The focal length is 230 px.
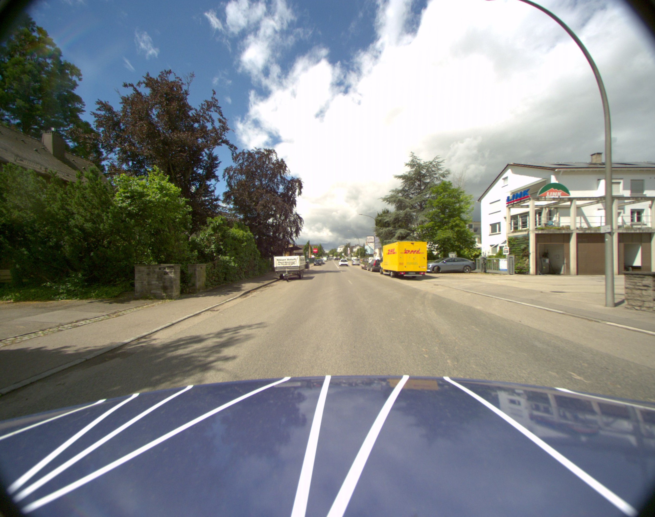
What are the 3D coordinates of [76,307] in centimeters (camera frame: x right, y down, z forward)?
(-838, 154, 764)

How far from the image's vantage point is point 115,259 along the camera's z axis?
28.1 ft

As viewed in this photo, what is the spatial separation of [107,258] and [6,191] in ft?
9.30

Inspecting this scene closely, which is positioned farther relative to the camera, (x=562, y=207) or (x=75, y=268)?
(x=562, y=207)

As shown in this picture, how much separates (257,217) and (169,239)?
47.8 ft

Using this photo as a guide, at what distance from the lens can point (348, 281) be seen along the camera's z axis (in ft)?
53.8

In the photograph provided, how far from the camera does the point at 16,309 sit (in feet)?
24.0

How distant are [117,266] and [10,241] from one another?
3562 mm

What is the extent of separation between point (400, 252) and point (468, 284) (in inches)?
189

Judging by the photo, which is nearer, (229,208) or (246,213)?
(246,213)

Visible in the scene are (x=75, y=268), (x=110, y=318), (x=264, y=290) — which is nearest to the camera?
(x=110, y=318)

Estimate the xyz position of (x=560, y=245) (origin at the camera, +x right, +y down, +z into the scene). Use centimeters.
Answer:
(2018, -136, 2001)

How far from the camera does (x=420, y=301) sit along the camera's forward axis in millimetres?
9001

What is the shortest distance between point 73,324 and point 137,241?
14.1 feet

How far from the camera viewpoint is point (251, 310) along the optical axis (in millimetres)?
7874

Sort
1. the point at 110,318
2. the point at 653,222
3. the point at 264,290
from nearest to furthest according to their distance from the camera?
the point at 110,318 < the point at 264,290 < the point at 653,222

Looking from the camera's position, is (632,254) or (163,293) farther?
(632,254)

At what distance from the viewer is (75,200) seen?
775 cm

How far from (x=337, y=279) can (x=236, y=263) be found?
768 centimetres

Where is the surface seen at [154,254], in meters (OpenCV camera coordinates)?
(-8.27, -0.33, 10.89)

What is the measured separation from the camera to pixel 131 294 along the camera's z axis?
922 centimetres

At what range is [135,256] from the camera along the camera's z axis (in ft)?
30.6

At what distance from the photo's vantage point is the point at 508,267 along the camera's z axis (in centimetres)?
1903
